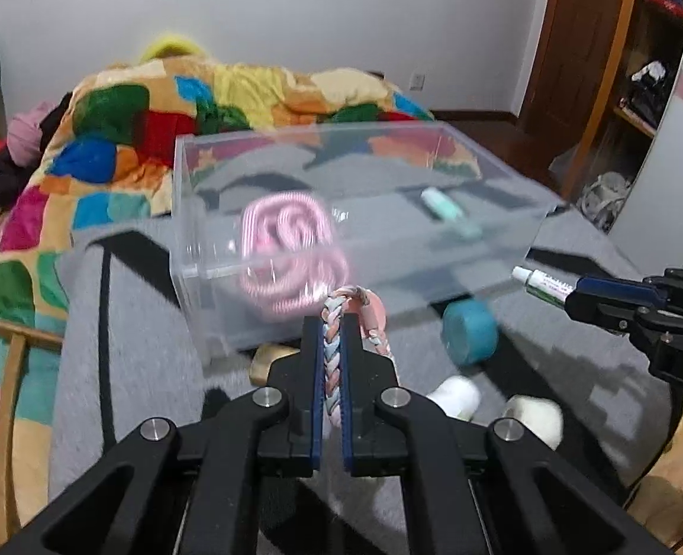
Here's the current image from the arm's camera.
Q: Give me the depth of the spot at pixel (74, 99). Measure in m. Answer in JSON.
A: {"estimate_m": 0.520}
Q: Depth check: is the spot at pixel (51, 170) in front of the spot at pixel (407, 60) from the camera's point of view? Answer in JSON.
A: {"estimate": true}
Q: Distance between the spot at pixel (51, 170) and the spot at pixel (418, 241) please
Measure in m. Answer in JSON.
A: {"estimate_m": 0.622}
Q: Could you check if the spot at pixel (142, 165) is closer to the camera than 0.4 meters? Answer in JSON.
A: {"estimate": false}
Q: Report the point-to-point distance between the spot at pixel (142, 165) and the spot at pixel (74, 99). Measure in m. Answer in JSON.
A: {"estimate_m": 0.240}
